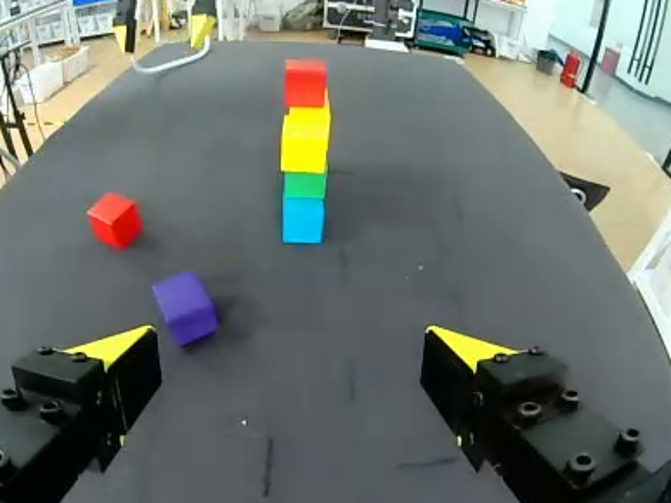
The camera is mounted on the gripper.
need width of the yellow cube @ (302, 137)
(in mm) Around 29 mm across.
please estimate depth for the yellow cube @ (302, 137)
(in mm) I'd say 240 mm.
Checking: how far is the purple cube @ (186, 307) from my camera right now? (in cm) Approximately 19.5 cm.
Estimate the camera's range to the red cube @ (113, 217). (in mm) Roughly 253 mm.
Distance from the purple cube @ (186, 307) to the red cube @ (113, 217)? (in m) Just about 0.109 m.
